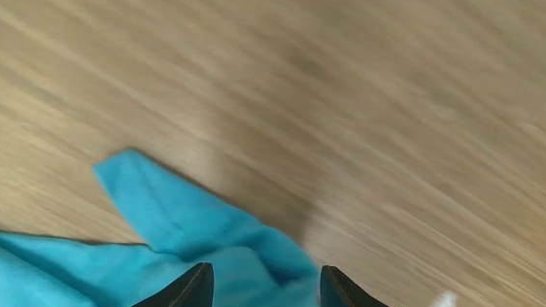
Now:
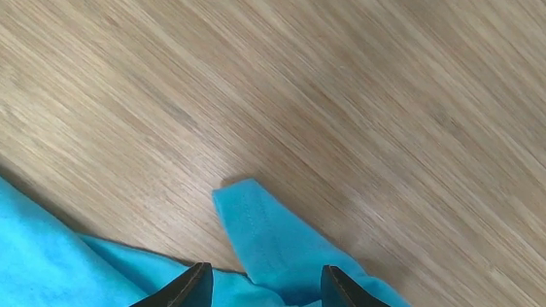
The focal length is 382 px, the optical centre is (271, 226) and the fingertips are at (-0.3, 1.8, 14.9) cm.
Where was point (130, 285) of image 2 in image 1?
[39, 272]
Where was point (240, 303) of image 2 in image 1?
[148, 271]
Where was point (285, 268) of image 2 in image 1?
[182, 232]
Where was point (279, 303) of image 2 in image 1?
[180, 264]
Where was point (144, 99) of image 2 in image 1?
[10, 87]
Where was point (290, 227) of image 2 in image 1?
[178, 191]
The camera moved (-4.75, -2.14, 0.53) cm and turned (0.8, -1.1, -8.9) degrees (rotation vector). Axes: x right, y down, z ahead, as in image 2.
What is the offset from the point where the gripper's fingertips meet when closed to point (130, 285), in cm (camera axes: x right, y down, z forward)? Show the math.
Match in image 1: (39, 272)
Lens distortion: small
Without the rotation = (39, 272) rotated by (-0.8, 1.1, 8.9) degrees = (44, 241)
Parallax in x = 44 − 130 = -86 px
Pixels from centre = 44 − 271 = -227 px
Depth = (focal length × move right − pixels from centre × move ahead) / parallax = (382 × (-4.75) − (-227) × 0.53) / (-86) = (-1814.5 − (-120.31)) / (-86) = -1694.19 / (-86) = 19.7 cm
Right of the camera = (x − centre x) × depth / focal length = (130 − 271) × 19.7 / 382 = -7.3 cm
Down from the camera = (y − centre y) × depth / focal length = (285 − 226) × 19.7 / 382 = 3.0 cm
Offset = (right, down, depth) − fingertips = (-7.3, 3.0, 19.7) − (-0.3, 1.8, 14.9) = (-7.0, 1.2, 4.8) cm
Between the fingers? no
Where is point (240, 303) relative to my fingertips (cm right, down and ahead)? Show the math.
Match in image 1: (148, 271)
Lens distortion: small
Without the rotation = (148, 271) rotated by (-0.8, 1.1, 8.9) degrees = (150, 257)
Parallax in x = 150 − 240 = -90 px
Pixels from centre = 150 − 271 = -121 px
Depth = (focal length × move right − pixels from centre × move ahead) / parallax = (382 × (-4.75) − (-121) × 0.53) / (-90) = (-1814.5 − (-64.13)) / (-90) = -1750.37 / (-90) = 19.4 cm
Right of the camera = (x − centre x) × depth / focal length = (240 − 271) × 19.4 / 382 = -1.6 cm
Down from the camera = (y − centre y) × depth / focal length = (303 − 226) × 19.4 / 382 = 3.9 cm
Offset = (right, down, depth) − fingertips = (-1.6, 3.9, 19.4) − (-0.3, 1.8, 14.9) = (-1.3, 2.1, 4.5) cm
Between the fingers? no
